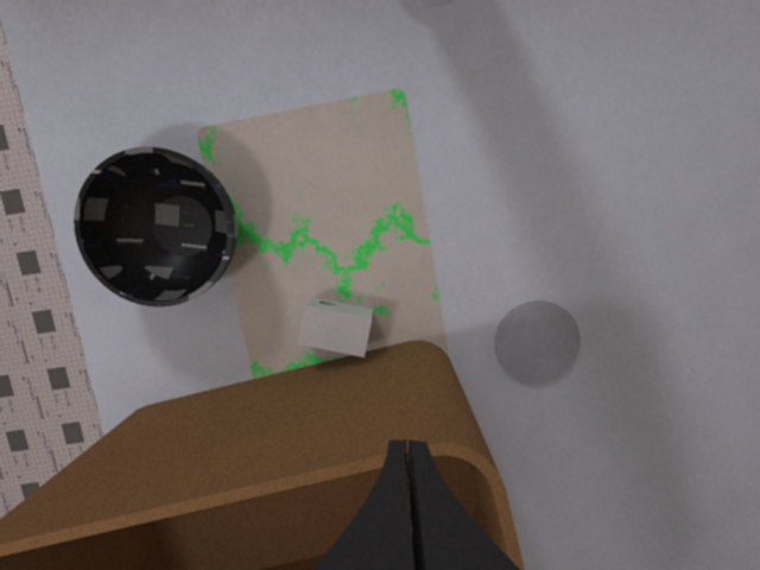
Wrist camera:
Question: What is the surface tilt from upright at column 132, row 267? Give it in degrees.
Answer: About 33°

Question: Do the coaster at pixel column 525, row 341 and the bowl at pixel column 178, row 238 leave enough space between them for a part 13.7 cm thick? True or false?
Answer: True

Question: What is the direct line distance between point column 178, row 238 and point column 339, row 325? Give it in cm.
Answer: About 18.5 cm

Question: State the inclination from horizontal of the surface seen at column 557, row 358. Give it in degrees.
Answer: About 0°

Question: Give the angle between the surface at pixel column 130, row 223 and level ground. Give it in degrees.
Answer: About 43°

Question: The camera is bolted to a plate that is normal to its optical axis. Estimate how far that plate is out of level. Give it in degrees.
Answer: About 9°

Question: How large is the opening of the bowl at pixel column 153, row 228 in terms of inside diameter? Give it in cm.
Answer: About 12.8 cm

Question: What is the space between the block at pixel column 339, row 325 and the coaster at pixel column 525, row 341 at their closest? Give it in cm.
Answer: About 12.7 cm

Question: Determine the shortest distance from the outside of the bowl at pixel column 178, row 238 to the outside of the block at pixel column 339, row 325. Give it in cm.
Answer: About 7.7 cm

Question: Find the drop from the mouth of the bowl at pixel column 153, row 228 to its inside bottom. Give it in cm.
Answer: About 6.0 cm

